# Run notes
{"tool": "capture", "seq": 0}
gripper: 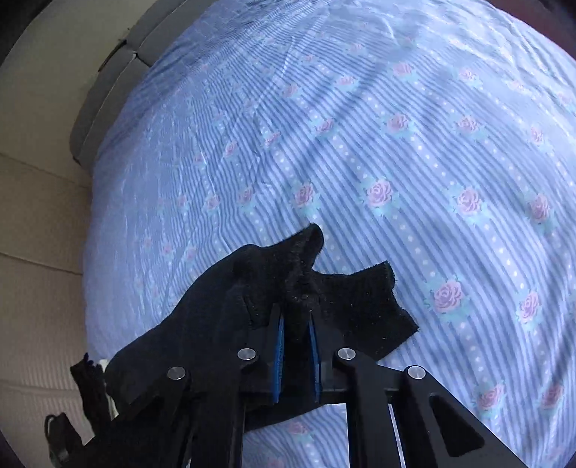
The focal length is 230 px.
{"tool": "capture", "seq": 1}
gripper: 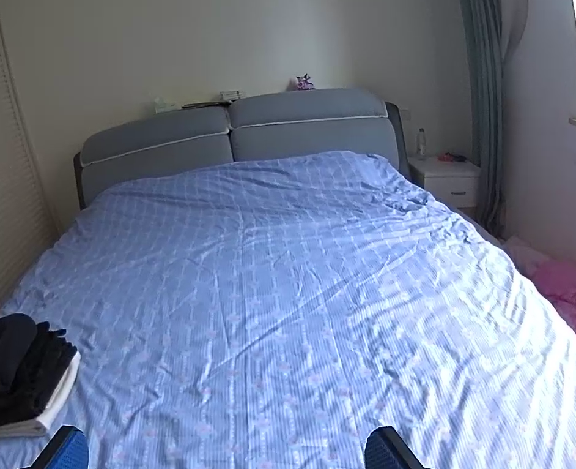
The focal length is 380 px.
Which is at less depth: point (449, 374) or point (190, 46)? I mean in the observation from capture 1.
point (449, 374)
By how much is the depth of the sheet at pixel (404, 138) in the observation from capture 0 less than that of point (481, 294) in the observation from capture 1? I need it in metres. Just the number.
0.708
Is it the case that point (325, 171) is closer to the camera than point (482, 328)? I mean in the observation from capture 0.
No.
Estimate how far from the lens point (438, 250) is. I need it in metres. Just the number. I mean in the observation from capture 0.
0.128
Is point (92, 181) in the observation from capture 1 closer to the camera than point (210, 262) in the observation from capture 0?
No.
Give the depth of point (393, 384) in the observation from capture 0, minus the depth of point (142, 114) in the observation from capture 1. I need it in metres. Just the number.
-2.135
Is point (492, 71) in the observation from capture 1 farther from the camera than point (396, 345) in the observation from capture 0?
Yes.
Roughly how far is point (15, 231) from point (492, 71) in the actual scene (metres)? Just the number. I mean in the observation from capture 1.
2.983
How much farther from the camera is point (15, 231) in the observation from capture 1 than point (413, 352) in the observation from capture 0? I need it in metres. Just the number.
1.795
